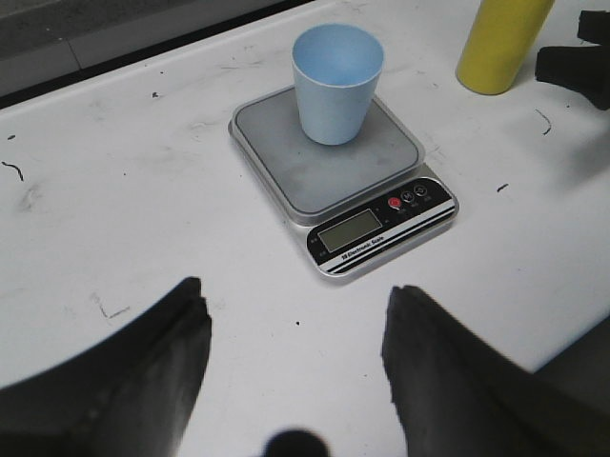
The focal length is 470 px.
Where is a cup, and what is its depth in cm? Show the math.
Pixel: (337, 57)
Edges: (337, 24), (337, 144)
Size in pixels = 144 - 24 = 120 px
Physical size ~ 10.1 cm
Depth = focal length * physical size / size in pixels = 470 * 10.1 / 120 = 39.6 cm
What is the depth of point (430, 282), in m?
0.398
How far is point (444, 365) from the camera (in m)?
0.089
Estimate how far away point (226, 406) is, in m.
0.341
